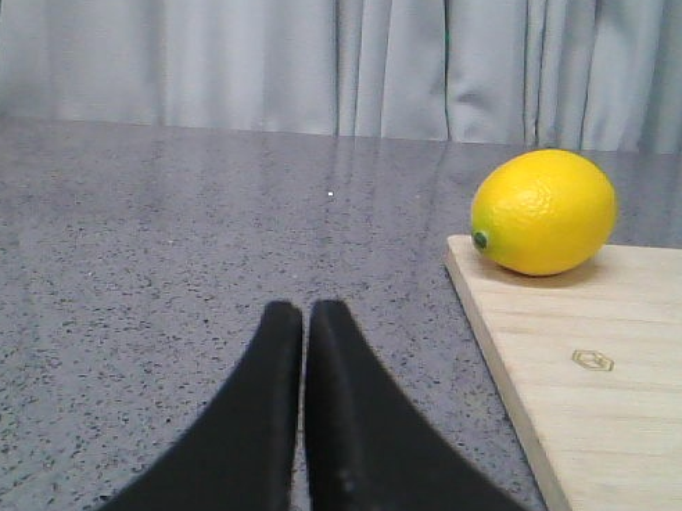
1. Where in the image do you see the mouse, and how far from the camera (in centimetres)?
I can't spot any mouse.
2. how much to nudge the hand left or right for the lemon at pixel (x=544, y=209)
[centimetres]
Estimate: 12.4cm to the right.
